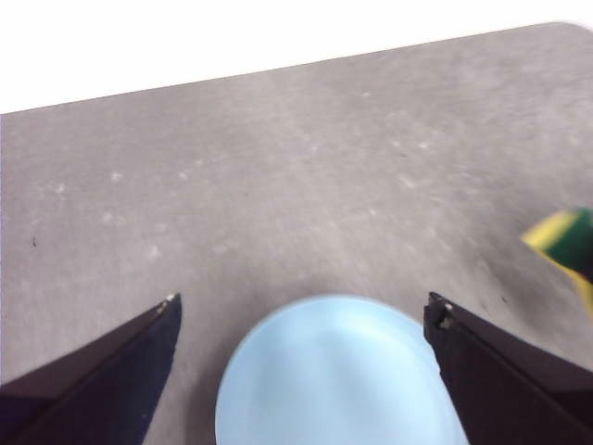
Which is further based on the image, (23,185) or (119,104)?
(119,104)

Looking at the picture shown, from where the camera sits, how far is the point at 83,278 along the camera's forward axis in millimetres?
424

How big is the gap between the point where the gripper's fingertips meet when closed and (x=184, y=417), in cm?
25.9

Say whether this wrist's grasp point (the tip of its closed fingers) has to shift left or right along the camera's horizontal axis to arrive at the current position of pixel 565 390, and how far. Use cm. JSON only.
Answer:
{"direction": "right", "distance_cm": 4.7}

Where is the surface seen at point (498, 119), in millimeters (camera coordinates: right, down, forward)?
(305, -164, 665)

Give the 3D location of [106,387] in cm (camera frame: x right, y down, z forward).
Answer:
(-4.2, 3.5, 8.9)

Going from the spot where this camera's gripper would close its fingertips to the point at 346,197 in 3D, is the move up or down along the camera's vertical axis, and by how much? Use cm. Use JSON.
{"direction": "up", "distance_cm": 6.0}

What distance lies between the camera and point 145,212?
490 mm

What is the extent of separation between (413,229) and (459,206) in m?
0.076

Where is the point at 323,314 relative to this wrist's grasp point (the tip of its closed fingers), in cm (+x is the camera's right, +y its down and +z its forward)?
(1.9, 5.8, 25.6)

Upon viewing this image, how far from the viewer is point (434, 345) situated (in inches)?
4.88

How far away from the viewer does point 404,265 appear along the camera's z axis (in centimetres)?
45.5

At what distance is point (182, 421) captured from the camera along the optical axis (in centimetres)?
33.6

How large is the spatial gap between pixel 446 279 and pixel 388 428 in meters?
0.173

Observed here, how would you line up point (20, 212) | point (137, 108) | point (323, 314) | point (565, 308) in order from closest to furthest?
point (323, 314) < point (565, 308) < point (20, 212) < point (137, 108)

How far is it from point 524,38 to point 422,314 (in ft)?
2.459

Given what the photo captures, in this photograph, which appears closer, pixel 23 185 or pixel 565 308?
pixel 565 308

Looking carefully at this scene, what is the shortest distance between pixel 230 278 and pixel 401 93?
1.494 feet

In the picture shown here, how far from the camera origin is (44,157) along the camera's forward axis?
0.551 m

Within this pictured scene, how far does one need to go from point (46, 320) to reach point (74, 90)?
0.390 metres

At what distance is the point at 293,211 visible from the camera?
50.3 centimetres

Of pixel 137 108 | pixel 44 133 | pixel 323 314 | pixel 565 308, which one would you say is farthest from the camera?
pixel 137 108

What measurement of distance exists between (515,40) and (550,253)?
721mm

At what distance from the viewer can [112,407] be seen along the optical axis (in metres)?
0.092

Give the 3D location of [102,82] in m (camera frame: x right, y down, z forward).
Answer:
(-0.304, -0.214, 0.639)

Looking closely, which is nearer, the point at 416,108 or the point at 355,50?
the point at 416,108

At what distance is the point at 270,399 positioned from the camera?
34.6cm
